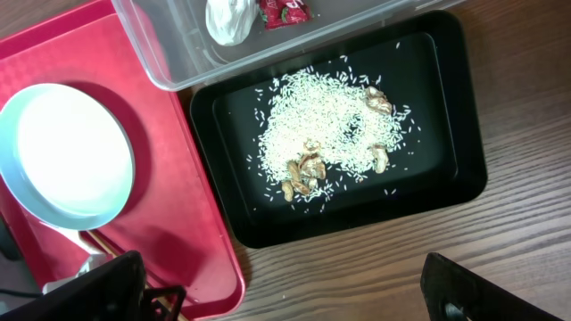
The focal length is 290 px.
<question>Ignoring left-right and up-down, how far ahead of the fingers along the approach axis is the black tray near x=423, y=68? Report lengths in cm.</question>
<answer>24.1 cm from the fingertips.</answer>
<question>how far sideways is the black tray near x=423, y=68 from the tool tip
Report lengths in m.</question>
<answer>It's 0.144 m to the right.</answer>
